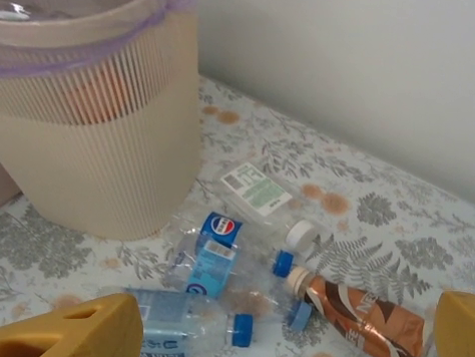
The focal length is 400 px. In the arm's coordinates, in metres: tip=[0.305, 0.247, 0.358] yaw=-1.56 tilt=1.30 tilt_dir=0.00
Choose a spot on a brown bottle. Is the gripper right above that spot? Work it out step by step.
Brown bottle: pixel (365, 322)
Spot straight below the gripper: below the image
Offset right in the image ≈ 0.094 m
Offset up in the image ≈ 0.143 m
Image right, in the arm's axes = (cos(yaw), sin(yaw)) = (cos(-1.56), sin(-1.56)) = (0.011, -1.000)
Image up, in the arm's axes = (-sin(yaw), cos(yaw)) = (1.000, 0.011)
Move = offset right * image right + offset up * image up = 0.094 * (0.011, -1.000) + 0.143 * (1.000, 0.011) = (0.144, -0.092) m
Target = tip + move = (0.305, 0.247) + (0.144, -0.092) = (0.449, 0.155) m
Length of the move = sqrt(0.144^2 + (-0.092)^2) = 0.171 m
Lined up (within 0.02 m)? 0.171 >= 0.02, so no
